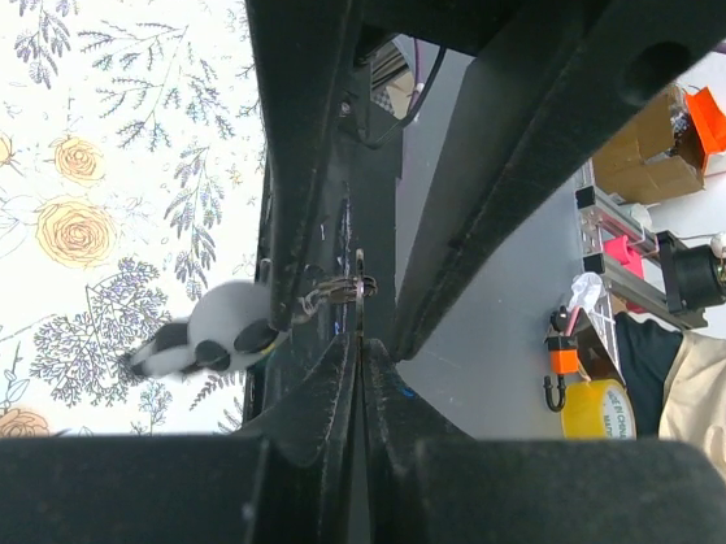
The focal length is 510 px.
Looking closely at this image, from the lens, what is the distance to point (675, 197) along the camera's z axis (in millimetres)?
2024

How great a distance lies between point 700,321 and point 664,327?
6.2cm

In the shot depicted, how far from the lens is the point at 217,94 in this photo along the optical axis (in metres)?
0.354

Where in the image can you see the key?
(357,286)

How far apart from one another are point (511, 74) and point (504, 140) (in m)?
0.011

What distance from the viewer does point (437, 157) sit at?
0.524m

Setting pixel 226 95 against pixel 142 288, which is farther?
pixel 226 95

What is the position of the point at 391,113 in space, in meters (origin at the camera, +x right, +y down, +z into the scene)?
(0.027, -0.148, 0.479)

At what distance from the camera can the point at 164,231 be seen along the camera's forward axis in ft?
0.991

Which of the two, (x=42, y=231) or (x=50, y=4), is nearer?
(x=42, y=231)

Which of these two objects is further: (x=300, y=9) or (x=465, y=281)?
(x=465, y=281)

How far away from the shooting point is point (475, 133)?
0.097 metres

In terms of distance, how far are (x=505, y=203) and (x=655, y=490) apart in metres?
0.065

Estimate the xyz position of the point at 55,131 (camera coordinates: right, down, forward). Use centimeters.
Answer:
(-16.6, -7.6, 27.4)

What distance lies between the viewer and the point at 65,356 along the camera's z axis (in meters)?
0.250

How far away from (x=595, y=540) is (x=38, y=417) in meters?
0.270

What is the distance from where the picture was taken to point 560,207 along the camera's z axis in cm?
71.2

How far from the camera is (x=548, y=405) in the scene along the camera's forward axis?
0.559m
